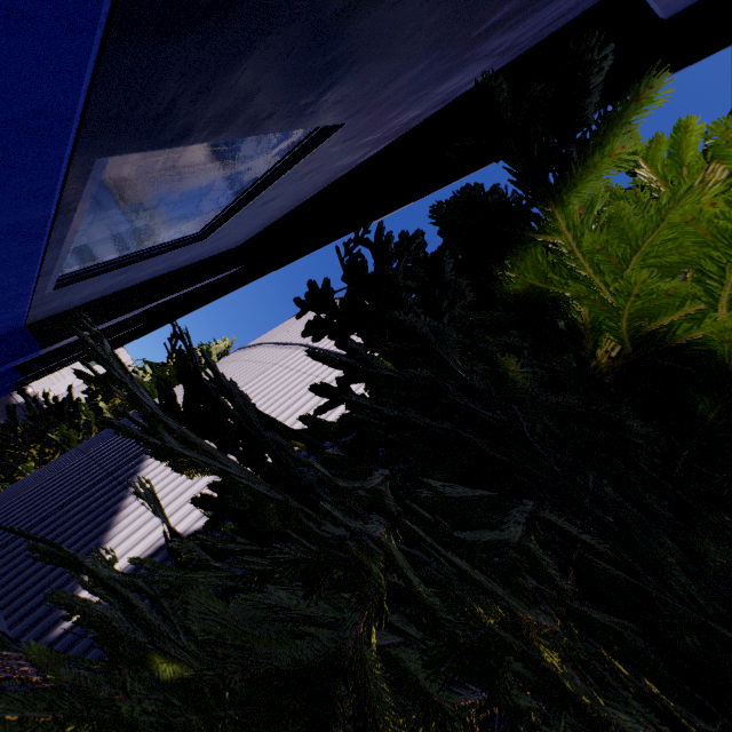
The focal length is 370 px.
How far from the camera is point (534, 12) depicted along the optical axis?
3.40m

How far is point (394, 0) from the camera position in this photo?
7.16 ft

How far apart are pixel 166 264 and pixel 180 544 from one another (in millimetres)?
6607

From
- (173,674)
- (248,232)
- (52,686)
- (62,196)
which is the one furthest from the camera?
(248,232)

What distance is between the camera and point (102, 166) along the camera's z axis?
2.48 m

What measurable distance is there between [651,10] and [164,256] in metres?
7.36

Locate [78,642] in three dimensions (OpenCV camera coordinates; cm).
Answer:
(-308, 296, 392)

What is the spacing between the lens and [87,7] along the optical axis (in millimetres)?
1336

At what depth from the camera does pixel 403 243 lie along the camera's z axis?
8.48 ft

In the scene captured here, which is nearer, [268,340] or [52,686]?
[52,686]

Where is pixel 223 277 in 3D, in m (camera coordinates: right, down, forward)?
(-4.39, -2.73, 11.27)

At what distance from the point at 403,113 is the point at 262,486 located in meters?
4.78

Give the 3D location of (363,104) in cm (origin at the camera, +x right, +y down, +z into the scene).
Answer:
(-3, -263, 368)

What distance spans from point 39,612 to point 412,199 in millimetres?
7609

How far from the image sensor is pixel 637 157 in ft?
3.40

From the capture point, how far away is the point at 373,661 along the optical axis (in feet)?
4.95

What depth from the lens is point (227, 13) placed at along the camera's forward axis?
167cm

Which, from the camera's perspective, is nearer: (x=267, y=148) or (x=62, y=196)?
(x=62, y=196)

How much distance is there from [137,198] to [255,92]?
2.01 metres

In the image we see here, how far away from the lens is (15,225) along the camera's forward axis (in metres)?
2.75

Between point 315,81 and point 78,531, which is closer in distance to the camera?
point 315,81

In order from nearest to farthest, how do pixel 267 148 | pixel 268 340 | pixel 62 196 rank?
pixel 62 196 < pixel 267 148 < pixel 268 340

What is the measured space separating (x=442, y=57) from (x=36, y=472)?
9.66m
